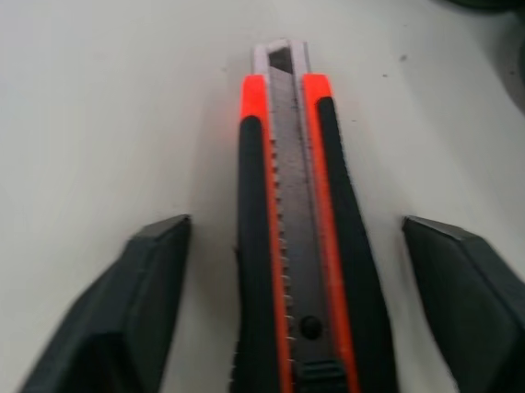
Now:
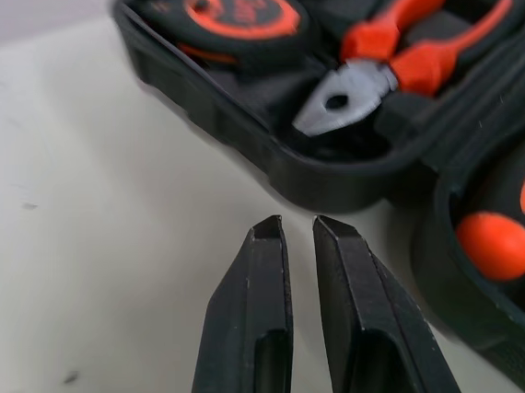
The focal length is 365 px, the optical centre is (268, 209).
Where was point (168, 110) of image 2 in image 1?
out of view
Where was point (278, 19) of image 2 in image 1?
out of view
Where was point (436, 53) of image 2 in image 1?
out of view
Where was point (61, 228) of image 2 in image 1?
out of view
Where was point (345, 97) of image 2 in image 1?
out of view
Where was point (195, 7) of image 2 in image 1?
out of view
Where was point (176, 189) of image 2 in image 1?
out of view
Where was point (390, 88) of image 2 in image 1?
out of view
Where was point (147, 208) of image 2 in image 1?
out of view
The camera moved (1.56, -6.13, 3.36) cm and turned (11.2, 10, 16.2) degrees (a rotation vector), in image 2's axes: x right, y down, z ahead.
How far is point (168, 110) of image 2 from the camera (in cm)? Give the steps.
Same point in image 1: out of view, so can't triangulate
Depth ≈ 14.7 cm
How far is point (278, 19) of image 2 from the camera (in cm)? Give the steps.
Same point in image 1: out of view, so can't triangulate
Depth ≈ 14.1 cm
